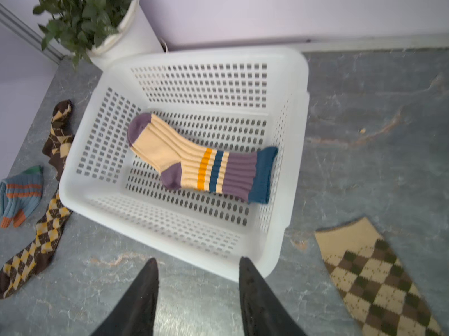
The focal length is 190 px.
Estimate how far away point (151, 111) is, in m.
0.43
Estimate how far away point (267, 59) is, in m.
0.24
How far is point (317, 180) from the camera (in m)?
0.28
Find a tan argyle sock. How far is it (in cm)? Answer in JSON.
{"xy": [378, 289], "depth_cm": 22.5}
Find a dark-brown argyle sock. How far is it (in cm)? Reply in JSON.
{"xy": [31, 260], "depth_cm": 43.3}
